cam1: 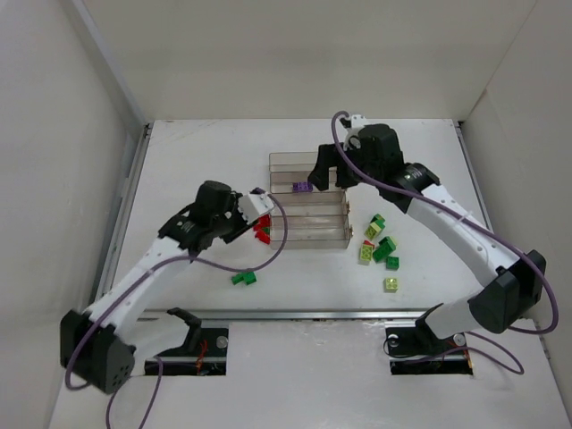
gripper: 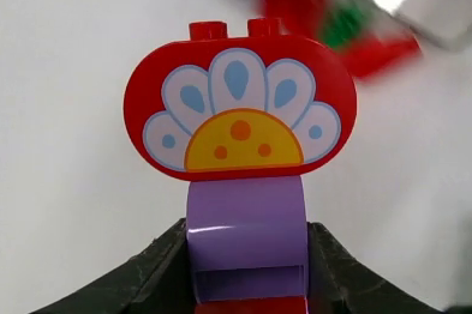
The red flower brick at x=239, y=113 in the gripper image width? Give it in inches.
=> Roughly 1.5 inches.
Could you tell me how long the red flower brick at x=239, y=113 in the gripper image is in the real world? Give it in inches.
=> I'd say 2.4 inches.
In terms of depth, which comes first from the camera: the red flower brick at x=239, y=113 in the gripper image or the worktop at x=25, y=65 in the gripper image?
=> the red flower brick
